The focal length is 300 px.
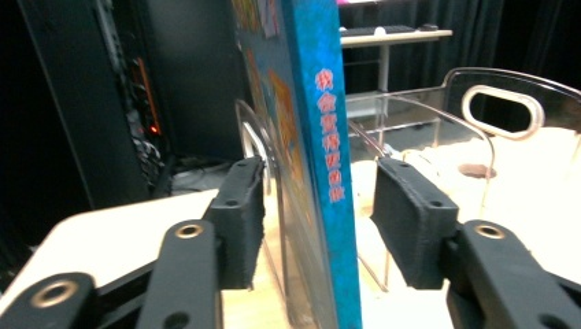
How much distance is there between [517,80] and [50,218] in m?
1.420

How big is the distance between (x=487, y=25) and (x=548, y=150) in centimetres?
245.1

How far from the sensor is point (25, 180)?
40.45 inches

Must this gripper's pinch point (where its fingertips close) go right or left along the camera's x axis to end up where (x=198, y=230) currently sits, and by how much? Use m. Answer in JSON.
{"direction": "left", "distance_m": 0.031}

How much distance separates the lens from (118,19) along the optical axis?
59.73 inches

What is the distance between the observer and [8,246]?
97.9cm

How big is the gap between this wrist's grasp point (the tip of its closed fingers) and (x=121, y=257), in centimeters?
27.8

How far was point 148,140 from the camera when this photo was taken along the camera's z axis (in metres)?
1.662

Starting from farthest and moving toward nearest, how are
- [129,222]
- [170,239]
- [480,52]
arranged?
1. [480,52]
2. [129,222]
3. [170,239]

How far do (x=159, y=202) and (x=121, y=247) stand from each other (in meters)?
0.086

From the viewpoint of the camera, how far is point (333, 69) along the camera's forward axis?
0.162 ft

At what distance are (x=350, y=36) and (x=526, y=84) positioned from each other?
1.276m

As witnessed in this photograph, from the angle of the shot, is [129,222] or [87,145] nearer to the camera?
[129,222]

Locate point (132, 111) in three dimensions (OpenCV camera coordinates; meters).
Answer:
(-0.860, -0.290, 1.598)

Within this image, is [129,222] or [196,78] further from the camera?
[196,78]

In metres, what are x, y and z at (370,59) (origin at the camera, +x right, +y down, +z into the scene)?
(0.496, -0.662, 1.857)

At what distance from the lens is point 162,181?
1.589 metres

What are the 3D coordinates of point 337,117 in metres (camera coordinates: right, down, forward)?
(0.008, -0.008, 0.052)

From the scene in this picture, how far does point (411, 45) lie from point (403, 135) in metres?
2.002

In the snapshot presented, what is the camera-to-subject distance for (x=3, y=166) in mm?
987

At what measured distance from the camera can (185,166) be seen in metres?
1.956

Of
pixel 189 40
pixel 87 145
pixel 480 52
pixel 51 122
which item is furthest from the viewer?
pixel 480 52

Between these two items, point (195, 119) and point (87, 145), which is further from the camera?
point (195, 119)

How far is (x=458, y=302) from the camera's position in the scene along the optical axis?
6.7 cm

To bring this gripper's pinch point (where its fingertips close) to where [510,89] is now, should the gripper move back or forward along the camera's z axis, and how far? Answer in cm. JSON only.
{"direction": "forward", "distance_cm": 15.3}

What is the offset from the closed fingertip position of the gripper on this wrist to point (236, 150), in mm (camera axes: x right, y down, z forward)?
(-320, -94, 1565)

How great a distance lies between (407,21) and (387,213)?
7.224ft
